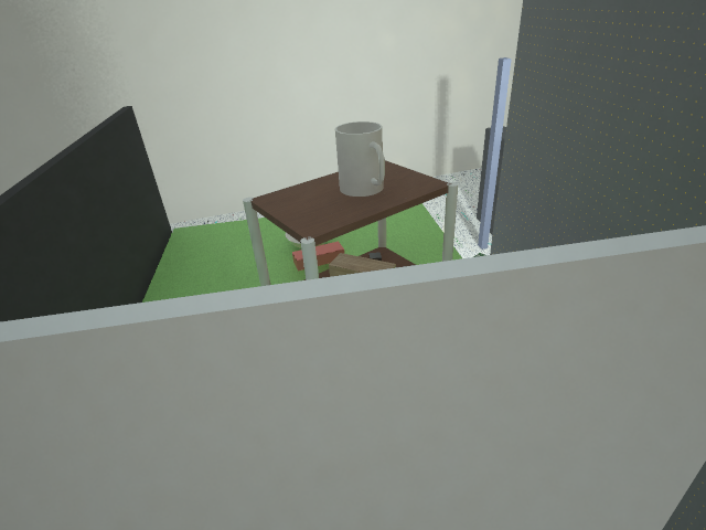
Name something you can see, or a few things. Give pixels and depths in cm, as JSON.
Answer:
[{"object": "mug", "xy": [360, 158], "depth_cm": 74.4}]

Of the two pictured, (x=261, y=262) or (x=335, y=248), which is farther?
(x=335, y=248)

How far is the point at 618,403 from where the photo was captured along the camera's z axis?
36.5cm

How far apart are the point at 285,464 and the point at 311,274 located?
36.6 centimetres

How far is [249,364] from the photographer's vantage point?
0.28 metres

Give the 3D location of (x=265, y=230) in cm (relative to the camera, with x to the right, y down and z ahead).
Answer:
(-24.8, -9.8, 121.5)

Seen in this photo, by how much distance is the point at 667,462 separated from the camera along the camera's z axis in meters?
0.43

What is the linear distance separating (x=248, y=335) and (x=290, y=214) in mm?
489

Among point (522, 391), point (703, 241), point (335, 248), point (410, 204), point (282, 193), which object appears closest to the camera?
point (703, 241)

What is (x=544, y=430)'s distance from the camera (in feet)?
1.21

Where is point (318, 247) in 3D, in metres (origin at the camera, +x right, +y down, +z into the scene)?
(-0.085, -0.042, 1.050)

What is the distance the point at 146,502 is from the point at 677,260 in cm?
42.7

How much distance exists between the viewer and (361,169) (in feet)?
2.48

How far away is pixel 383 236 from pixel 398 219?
0.20m

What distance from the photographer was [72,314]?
0.26m

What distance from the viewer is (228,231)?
1.22m

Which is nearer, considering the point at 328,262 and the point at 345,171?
the point at 345,171

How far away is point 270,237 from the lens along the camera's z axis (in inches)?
46.21
